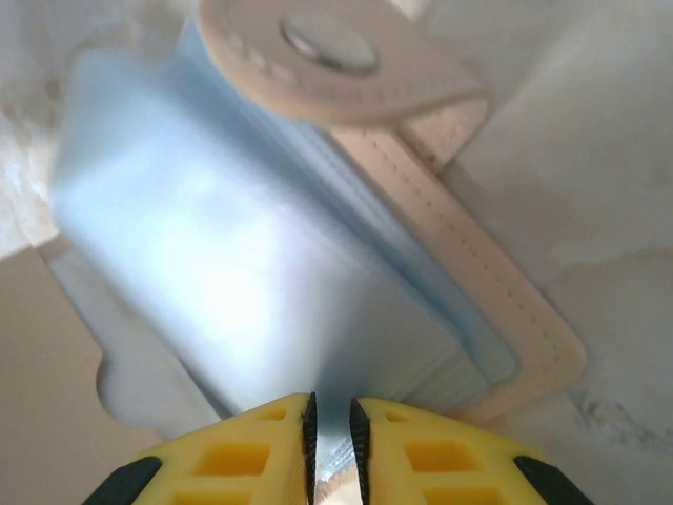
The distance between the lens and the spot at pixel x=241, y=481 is 58 millimeters.
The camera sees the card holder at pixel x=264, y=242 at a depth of 89 millimeters.
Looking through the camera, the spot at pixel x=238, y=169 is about 86 millimeters away.
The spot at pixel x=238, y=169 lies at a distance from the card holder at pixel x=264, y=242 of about 16 millimeters.
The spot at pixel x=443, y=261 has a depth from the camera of 77 millimeters.
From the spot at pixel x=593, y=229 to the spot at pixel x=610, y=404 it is 30 millimeters.
